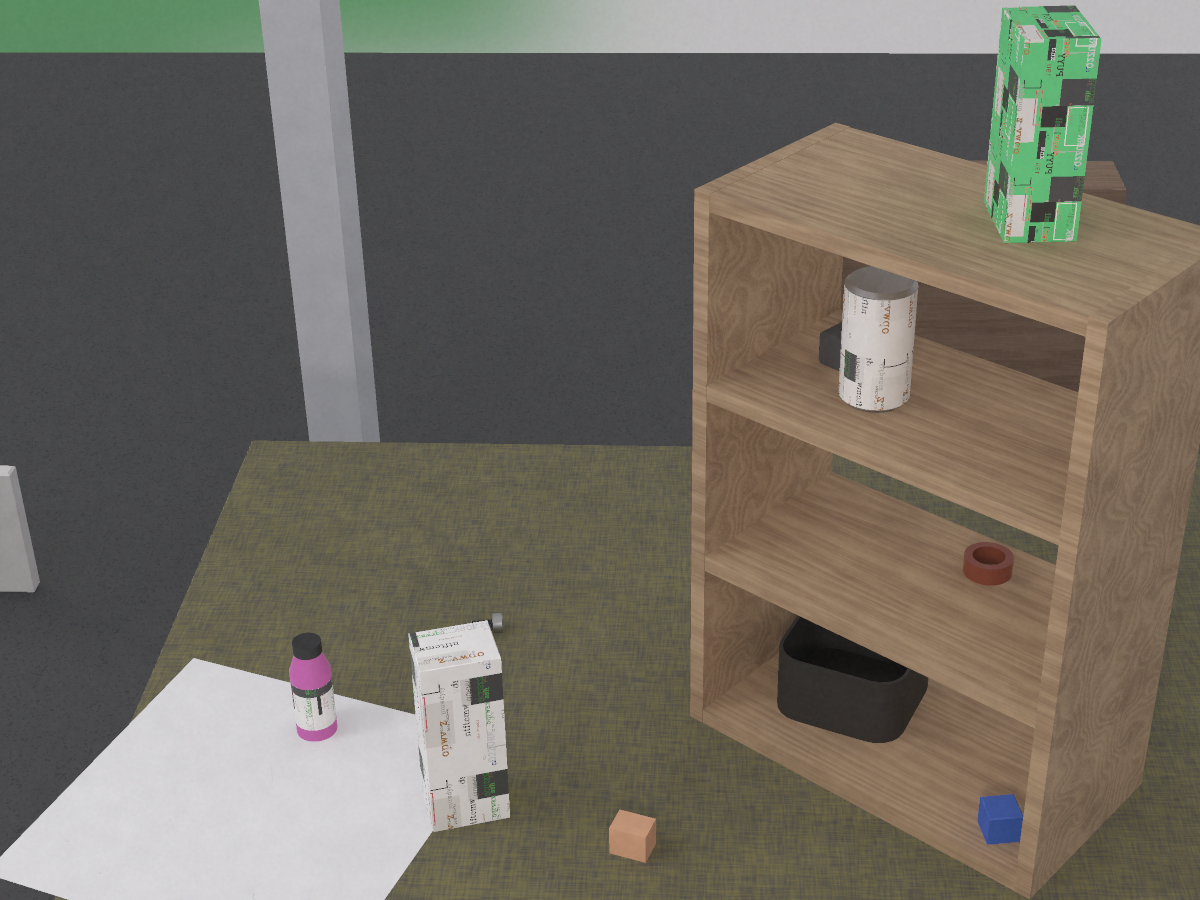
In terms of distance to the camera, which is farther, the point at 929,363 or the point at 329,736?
the point at 329,736

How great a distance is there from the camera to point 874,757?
6.186ft

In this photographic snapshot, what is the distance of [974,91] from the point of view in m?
5.708

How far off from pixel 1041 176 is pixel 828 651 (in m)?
0.688

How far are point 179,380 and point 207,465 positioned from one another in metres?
0.398

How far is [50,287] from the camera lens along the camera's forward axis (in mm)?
4626

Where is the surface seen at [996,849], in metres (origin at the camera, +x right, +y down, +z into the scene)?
(0.379, 0.382, 1.767)

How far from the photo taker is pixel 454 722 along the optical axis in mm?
1765

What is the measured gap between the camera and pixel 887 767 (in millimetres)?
1872

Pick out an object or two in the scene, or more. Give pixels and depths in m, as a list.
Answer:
- bottle (312,689): 1.915 m
- bolt (495,622): 2.095 m

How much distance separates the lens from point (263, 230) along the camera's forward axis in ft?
16.084

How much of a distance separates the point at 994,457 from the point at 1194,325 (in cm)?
20.3

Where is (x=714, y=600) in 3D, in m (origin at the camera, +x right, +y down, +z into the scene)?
(0.118, 0.155, 1.899)

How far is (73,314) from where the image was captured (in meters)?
4.493

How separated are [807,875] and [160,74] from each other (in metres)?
4.800

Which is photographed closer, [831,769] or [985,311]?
[831,769]

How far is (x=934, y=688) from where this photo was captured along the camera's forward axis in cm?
198.0

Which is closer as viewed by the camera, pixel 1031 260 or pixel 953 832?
pixel 1031 260
